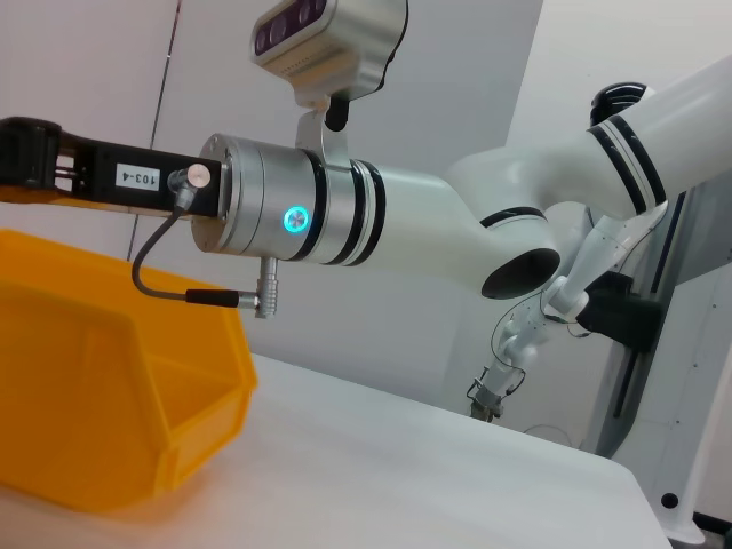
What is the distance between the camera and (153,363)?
48.9cm

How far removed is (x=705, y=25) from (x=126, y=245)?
2.01 m

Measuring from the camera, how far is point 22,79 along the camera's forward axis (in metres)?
0.57

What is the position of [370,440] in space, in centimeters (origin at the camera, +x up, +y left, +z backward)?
(-14.1, -1.0, -60.2)

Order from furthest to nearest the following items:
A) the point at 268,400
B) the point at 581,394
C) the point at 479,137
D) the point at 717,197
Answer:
the point at 581,394 → the point at 717,197 → the point at 479,137 → the point at 268,400

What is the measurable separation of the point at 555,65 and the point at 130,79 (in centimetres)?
176.6

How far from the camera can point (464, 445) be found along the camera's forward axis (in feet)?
2.13

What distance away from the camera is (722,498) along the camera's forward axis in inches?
93.73

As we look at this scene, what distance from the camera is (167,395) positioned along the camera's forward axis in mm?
484

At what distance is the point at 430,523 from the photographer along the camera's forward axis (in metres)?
0.48

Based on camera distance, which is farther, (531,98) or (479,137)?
(531,98)

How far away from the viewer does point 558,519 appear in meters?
0.53

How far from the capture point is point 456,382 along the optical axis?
2262mm

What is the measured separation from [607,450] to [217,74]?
5.180 ft

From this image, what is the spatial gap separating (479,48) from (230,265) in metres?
0.37

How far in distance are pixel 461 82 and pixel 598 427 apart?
1.48 m

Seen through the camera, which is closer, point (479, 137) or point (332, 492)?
point (332, 492)

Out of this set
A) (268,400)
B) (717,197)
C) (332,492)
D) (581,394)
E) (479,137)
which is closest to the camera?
(332,492)

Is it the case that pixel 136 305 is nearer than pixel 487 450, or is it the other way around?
pixel 136 305

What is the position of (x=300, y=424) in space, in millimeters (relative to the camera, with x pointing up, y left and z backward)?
(-127, 50, -600)

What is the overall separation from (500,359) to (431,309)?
110.9cm

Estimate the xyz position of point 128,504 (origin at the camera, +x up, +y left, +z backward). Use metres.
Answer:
(-0.123, 0.123, -0.378)

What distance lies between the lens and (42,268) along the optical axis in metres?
0.50
